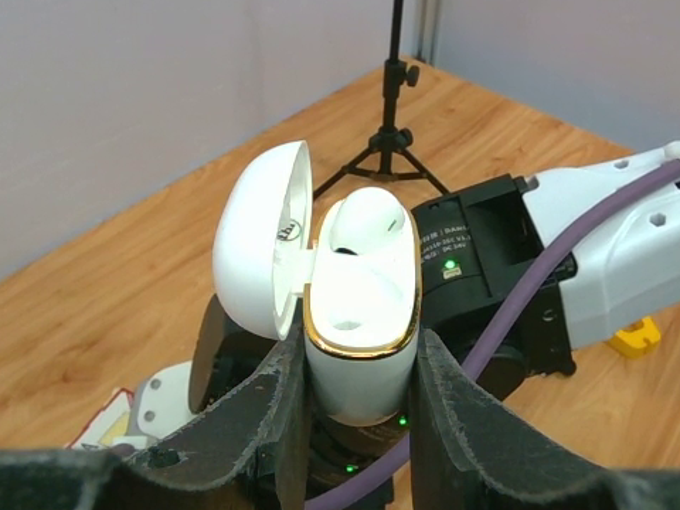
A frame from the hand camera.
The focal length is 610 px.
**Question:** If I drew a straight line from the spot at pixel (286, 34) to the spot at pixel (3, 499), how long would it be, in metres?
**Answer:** 0.792 metres

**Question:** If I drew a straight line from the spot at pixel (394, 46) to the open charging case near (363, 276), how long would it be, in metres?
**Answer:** 0.543 metres

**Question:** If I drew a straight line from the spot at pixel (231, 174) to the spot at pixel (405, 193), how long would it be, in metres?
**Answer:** 0.212 metres

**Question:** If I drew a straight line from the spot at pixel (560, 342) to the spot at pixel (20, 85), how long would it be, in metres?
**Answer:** 0.521 metres

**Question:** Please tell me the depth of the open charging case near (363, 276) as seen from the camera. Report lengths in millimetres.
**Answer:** 120 millimetres

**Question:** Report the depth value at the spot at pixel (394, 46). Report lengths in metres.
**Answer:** 0.617 metres

